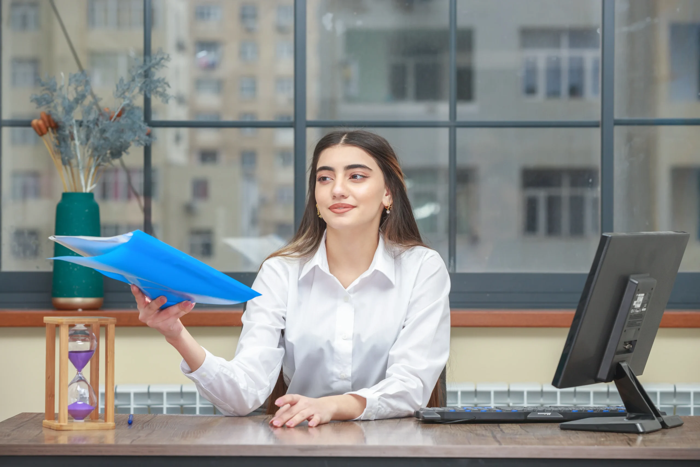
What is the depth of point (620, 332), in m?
2.889
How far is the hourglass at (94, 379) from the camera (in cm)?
290.4
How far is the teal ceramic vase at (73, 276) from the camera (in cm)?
392.3
